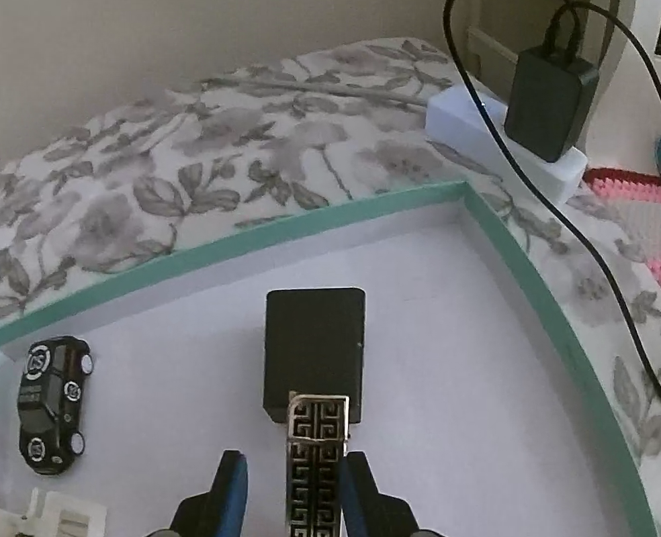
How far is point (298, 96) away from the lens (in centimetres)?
34.3

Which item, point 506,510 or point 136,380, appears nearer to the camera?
point 506,510

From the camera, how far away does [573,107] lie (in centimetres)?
19.4

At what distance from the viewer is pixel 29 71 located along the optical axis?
33.9 centimetres

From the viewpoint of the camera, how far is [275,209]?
25.4 centimetres

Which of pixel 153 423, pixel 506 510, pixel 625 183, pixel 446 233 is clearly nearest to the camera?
pixel 506 510

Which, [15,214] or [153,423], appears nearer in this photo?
[153,423]

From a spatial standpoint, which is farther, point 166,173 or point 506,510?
point 166,173

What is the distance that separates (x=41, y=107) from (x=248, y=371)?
426 mm

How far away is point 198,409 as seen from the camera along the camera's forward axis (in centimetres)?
17.3

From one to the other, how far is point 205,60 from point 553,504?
496 mm

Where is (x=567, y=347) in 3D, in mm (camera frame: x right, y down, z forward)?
(105, 29, 159)

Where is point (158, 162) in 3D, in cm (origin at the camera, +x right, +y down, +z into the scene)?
(-13.2, -8.9, 30.1)

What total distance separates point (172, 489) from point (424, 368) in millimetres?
125

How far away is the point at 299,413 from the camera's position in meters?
0.13

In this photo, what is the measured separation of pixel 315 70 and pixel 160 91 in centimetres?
16.4

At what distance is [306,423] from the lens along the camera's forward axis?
0.13 meters

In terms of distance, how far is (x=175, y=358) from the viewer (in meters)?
0.19

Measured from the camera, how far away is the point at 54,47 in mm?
336

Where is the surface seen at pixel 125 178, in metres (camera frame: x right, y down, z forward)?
(-0.157, -0.078, 0.295)

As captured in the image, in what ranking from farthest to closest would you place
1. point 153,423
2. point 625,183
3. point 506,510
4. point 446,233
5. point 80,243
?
point 625,183, point 80,243, point 446,233, point 153,423, point 506,510

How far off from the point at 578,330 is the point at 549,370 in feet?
0.12

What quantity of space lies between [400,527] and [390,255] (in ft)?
0.52
